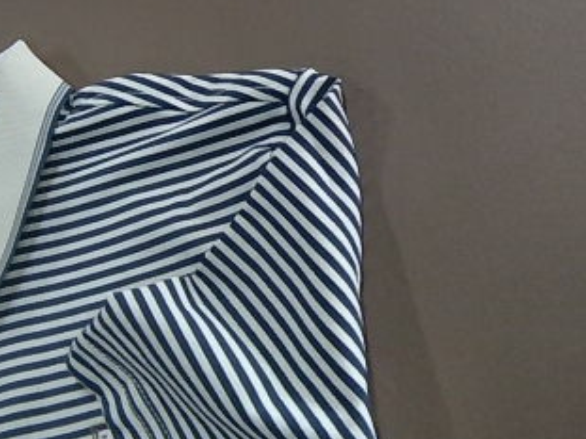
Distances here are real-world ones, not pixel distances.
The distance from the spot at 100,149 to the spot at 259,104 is 0.080 m.
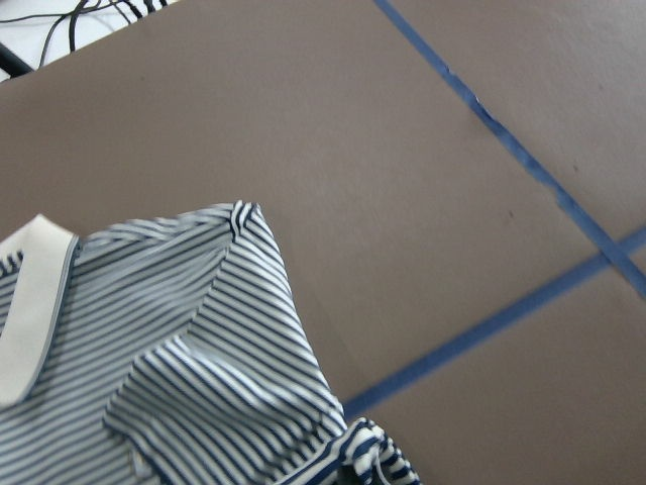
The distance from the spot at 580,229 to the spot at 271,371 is 0.210 m.
